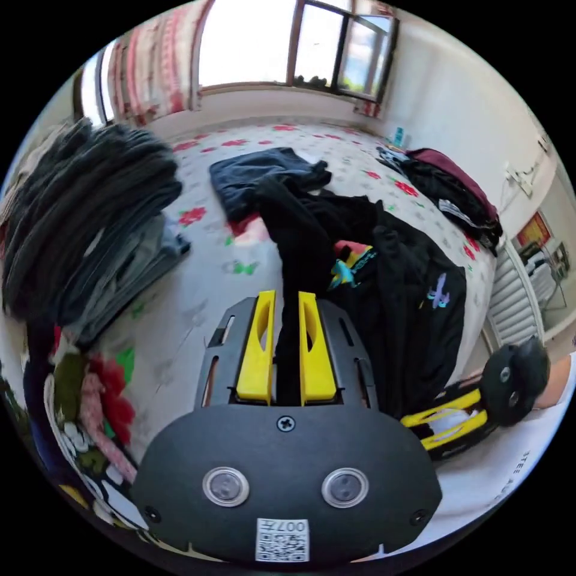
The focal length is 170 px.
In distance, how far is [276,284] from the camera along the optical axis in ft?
1.035

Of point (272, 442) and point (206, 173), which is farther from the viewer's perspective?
point (206, 173)

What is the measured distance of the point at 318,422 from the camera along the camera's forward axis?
46 millimetres

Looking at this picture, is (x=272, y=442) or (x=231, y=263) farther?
(x=231, y=263)

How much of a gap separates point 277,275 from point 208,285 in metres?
0.136

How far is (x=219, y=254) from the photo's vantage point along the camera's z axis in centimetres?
34.1

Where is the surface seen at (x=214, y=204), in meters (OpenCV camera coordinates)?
(-0.218, -0.253, 0.422)

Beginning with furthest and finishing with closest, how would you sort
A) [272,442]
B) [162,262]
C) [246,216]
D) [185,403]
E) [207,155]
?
[207,155] → [246,216] → [162,262] → [185,403] → [272,442]

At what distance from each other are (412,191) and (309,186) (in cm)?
58.2

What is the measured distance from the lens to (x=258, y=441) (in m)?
0.040

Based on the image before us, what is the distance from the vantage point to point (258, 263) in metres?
0.336

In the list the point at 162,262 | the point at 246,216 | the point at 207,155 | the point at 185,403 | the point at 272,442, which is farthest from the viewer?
the point at 207,155

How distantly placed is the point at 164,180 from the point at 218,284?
207mm

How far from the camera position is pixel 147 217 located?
211mm

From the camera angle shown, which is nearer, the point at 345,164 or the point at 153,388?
the point at 153,388

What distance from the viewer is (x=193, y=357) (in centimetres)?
24.2

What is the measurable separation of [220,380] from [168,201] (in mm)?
325

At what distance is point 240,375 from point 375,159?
124.0 centimetres

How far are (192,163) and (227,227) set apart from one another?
0.597 metres

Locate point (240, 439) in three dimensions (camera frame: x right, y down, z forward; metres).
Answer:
(-0.016, 0.046, 0.040)

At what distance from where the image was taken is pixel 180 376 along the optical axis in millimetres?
225

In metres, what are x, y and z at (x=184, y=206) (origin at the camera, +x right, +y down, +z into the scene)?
(-0.323, -0.263, 0.419)

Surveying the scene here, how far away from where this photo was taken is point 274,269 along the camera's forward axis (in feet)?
1.089
